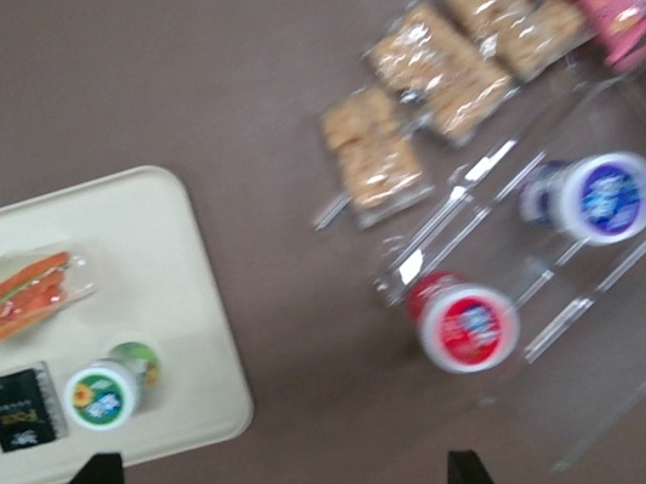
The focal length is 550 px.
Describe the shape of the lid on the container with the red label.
The lid is round.
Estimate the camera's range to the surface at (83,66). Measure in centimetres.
50.0
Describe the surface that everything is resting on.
a plain brownish-grey tabletop
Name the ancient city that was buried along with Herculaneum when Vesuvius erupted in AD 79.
Pompeii
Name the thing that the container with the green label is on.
a cream-white tray
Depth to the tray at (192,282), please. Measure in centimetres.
51.6
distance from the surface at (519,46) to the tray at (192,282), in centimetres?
34.7
